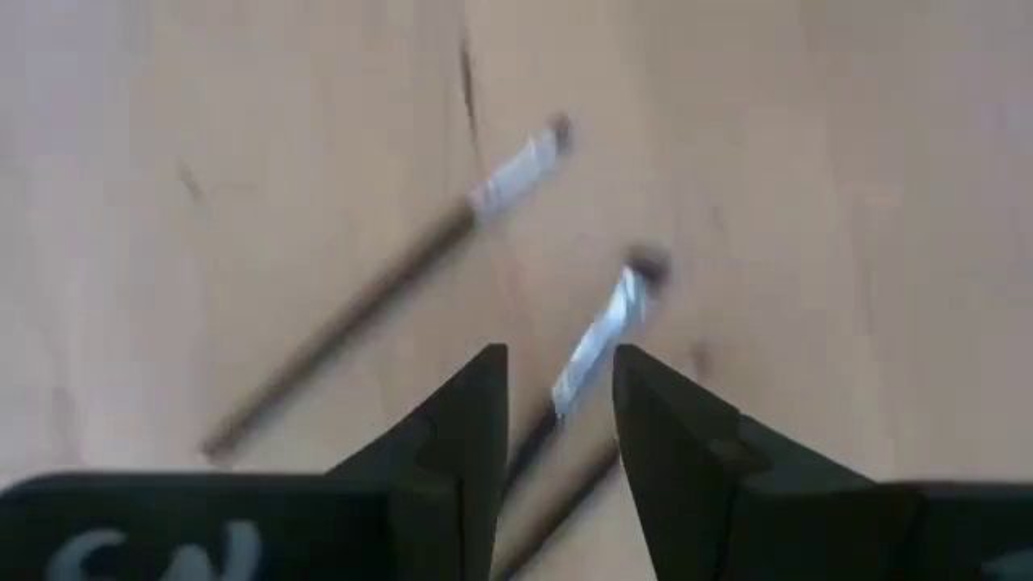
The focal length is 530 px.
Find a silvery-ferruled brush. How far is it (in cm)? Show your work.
Position in the image: (518, 176)
Edge pixels: (208, 455), (570, 128)
Apparent size = sqrt((570 - 208)^2 + (455 - 128)^2) = 488 px
Real size: about 14.1 cm
Distance from the camera = focal length * real size / apparent size = 530 * 14.1 / 488 = 15.3 cm
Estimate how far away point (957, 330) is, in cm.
14.3
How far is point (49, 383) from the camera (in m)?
0.153
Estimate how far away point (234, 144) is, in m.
0.153
